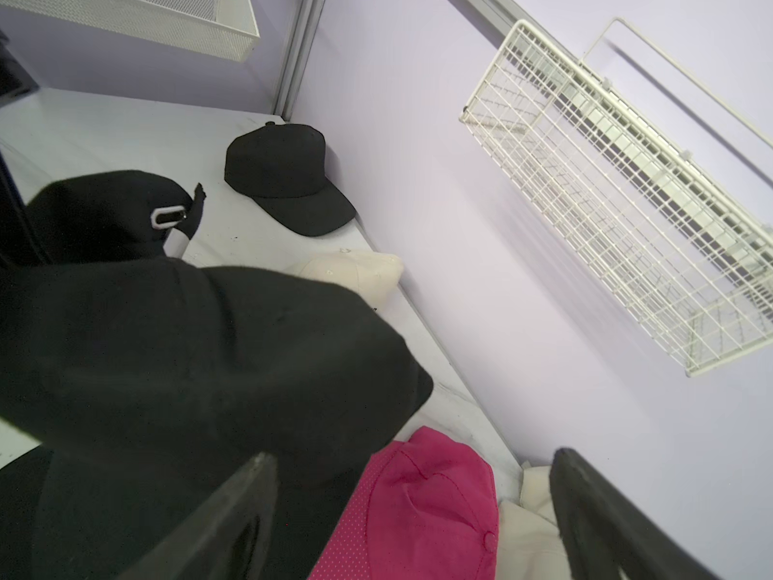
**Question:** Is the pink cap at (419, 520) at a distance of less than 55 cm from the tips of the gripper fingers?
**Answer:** Yes

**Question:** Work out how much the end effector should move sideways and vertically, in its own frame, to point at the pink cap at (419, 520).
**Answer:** 0.5 cm right and 25.7 cm down

